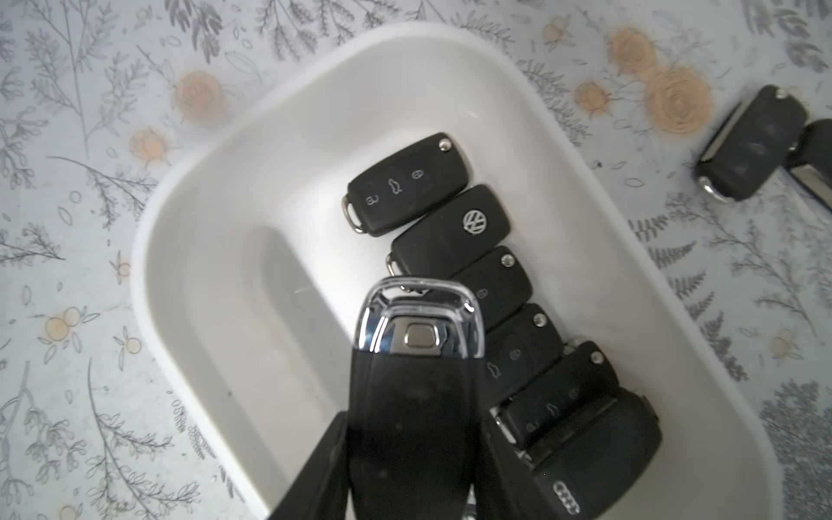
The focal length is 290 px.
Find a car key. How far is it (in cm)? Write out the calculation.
Pixel: (417, 179)
Edge pixels: (388, 156), (418, 216)
Span in the image = √((418 − 388)² + (216 − 156)²) = 67 px
Actual span ≈ 3.4 cm
Depth = focal length × actual span / span in the image = 290 × 3.4 / 67 = 14.7 cm
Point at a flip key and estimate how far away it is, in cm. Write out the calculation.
Pixel: (524, 345)
Edge pixels: (491, 331), (530, 381)
Span in the image = √((530 − 491)² + (381 − 331)²) = 63 px
Actual span ≈ 3.2 cm
Depth = focal length × actual span / span in the image = 290 × 3.2 / 63 = 14.7 cm
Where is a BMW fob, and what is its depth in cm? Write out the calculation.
Pixel: (420, 338)
Edge pixels: (349, 396), (477, 404)
Span in the image = √((477 − 349)² + (404 − 396)²) = 128 px
Actual span ≈ 3.6 cm
Depth = focal length × actual span / span in the image = 290 × 3.6 / 128 = 8.2 cm
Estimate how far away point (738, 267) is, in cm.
18.1
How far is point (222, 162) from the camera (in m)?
0.112
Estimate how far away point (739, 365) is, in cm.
17.8
